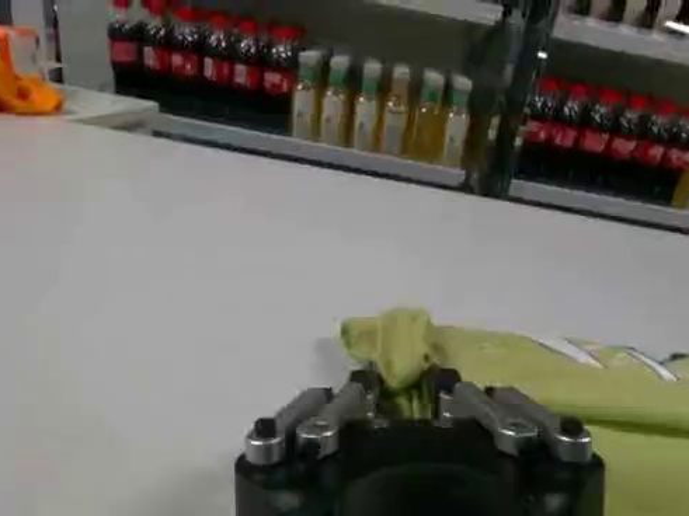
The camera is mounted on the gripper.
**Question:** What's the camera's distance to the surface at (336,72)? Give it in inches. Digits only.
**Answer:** 42.2

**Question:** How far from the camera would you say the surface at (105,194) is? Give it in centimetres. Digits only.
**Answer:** 40.8

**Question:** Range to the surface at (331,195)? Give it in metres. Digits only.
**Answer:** 0.514

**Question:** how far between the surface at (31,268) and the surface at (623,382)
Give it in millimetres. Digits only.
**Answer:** 342

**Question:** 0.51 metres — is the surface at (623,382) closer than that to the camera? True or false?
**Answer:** true

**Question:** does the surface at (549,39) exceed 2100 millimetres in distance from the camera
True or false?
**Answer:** false

